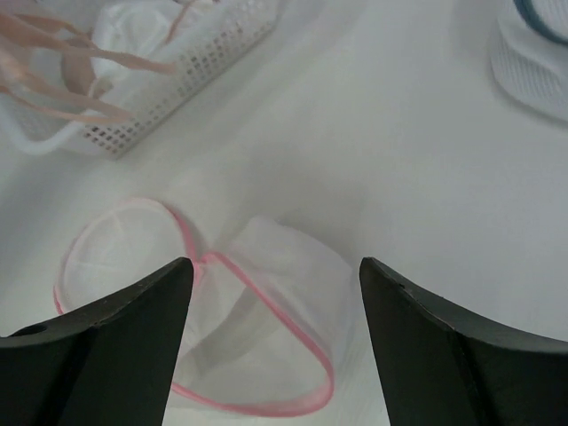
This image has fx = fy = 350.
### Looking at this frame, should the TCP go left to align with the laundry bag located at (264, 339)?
yes

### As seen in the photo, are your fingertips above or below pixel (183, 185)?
below

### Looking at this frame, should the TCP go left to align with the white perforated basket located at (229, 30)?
yes

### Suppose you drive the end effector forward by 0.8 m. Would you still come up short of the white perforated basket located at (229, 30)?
no

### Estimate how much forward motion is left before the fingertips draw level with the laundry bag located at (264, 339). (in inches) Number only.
1.6

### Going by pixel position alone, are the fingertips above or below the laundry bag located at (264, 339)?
above

